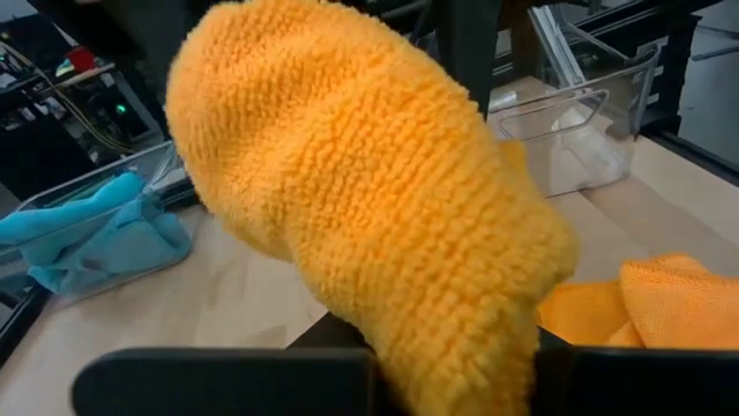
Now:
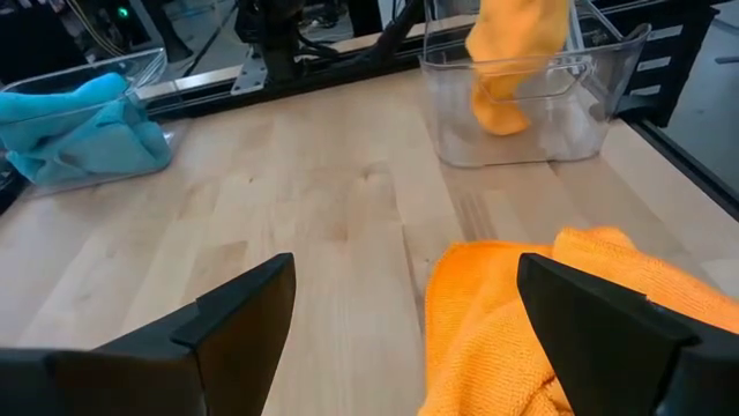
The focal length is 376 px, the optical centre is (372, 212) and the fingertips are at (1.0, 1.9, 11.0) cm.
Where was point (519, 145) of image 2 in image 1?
[545, 181]
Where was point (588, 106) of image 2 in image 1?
[604, 130]
